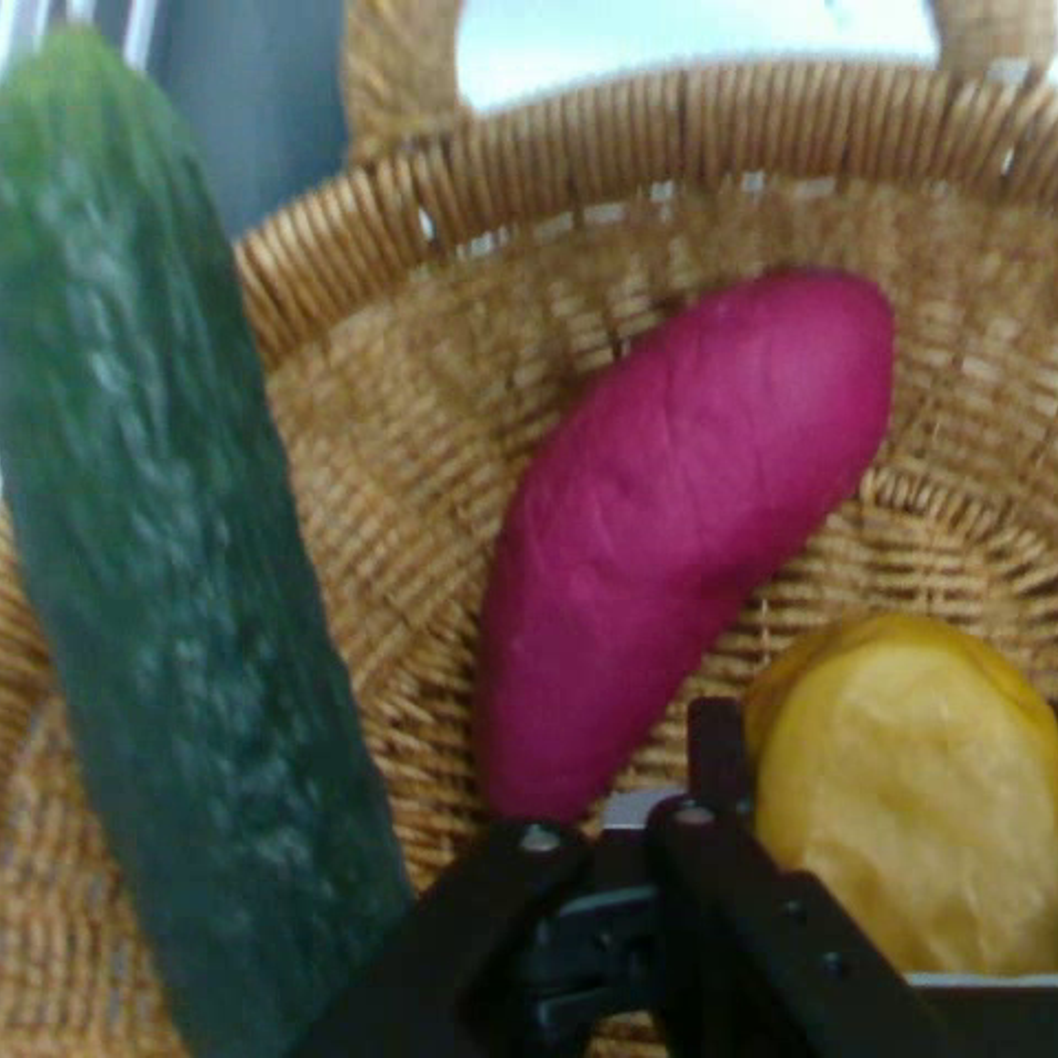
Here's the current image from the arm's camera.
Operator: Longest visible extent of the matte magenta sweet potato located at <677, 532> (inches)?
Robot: 4 in
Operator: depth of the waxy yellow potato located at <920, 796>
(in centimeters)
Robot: 15 cm
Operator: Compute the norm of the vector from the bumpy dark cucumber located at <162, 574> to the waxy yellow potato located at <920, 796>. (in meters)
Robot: 0.10 m
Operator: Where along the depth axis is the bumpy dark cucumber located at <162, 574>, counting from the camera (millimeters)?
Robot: 179 mm
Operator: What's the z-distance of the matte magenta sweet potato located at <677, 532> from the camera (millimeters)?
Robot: 220 mm
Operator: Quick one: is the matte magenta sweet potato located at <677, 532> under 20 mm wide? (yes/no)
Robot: no
